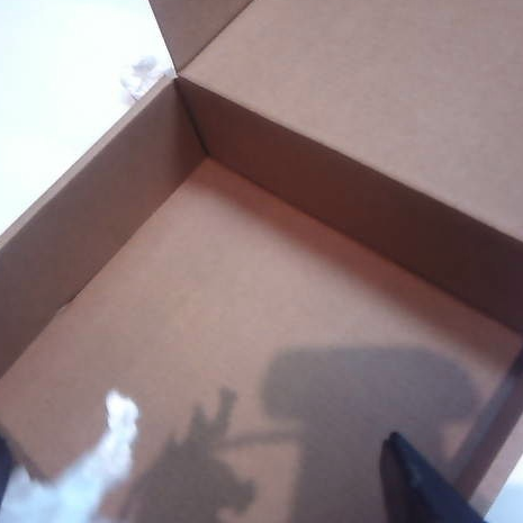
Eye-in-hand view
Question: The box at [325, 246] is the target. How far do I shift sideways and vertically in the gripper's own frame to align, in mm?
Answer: right: 46 mm; down: 49 mm

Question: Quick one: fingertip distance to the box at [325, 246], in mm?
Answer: 170 mm

